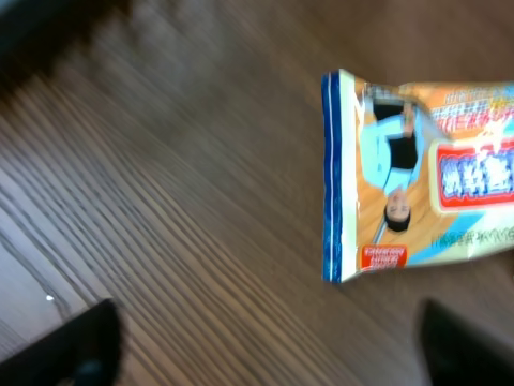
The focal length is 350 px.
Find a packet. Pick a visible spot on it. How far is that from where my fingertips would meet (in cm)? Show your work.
Where the fingertips would meet: pixel (267, 317), depth ≈ 9.5 cm
Packet: pixel (468, 165), depth ≈ 23.0 cm
Ahead = object depth - fingertip depth = 23.0 - 9.5 = 13.5 cm
Right of the fingertips ≈ 13.3 cm
Down from the fingertips ≈ -5.2 cm
Distance = √(ahead² + right² + down²) = √(13.5² + 13.3² + (-5.2)²) = 19.7 cm
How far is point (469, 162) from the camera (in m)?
0.230
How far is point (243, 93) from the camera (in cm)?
25.5
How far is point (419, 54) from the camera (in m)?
0.260
